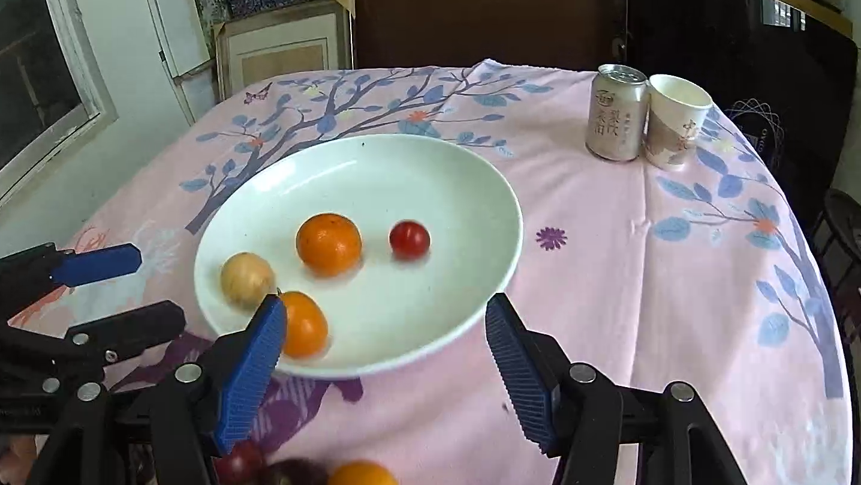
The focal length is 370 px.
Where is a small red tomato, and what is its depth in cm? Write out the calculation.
Pixel: (407, 239)
Edges: (389, 240), (430, 240)
Span in the image = 430 − 389 = 41 px
True span ≈ 3.0 cm
Depth = focal length × true span ÷ span in the image = 370 × 3.0 ÷ 41 = 27.1 cm
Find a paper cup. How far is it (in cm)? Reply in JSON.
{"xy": [680, 104], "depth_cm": 25.4}
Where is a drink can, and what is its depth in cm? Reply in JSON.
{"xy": [620, 90], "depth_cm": 29.2}
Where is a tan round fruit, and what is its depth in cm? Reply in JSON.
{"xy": [247, 277], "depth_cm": 23.8}
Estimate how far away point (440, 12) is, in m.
1.04
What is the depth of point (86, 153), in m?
0.98
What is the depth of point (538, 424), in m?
0.07
